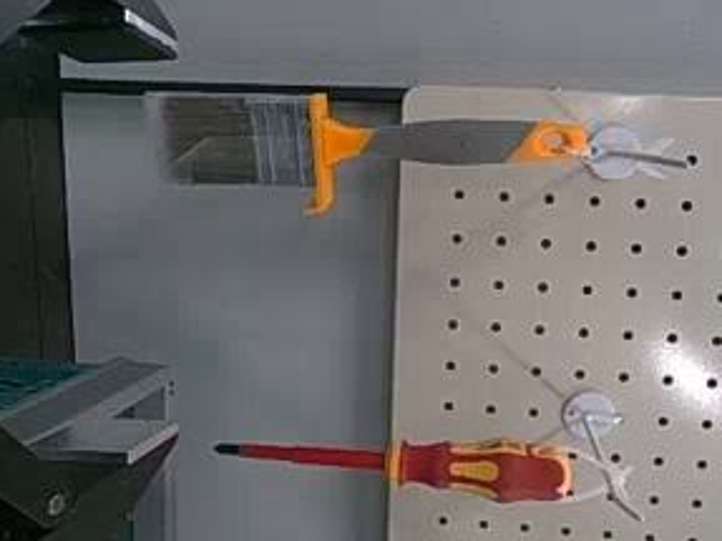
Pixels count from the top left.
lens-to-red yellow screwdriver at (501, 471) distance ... 29.2 cm
